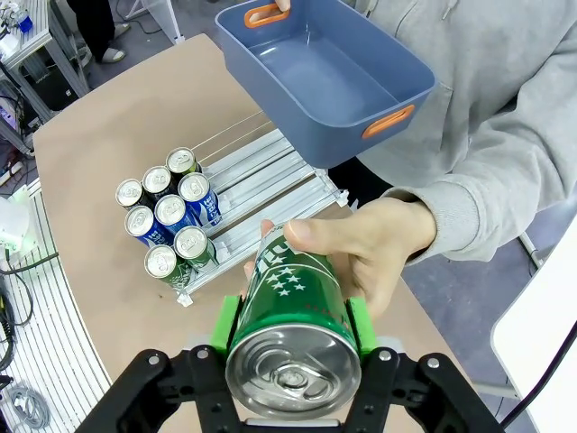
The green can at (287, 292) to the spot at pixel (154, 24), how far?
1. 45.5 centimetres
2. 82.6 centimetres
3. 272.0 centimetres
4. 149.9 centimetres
3

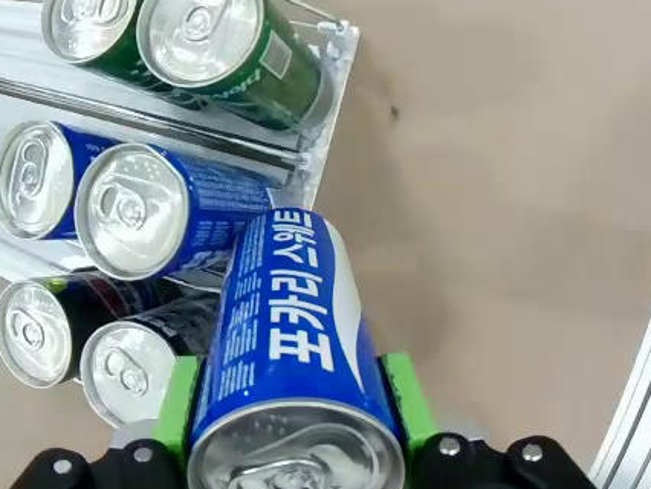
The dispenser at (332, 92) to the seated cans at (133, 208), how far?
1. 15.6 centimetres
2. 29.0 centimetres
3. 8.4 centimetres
1

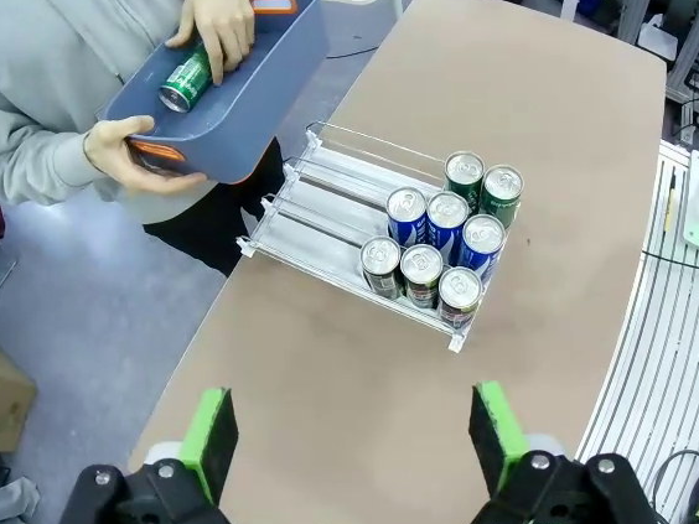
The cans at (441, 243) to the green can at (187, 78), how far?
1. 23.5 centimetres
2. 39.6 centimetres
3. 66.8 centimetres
2

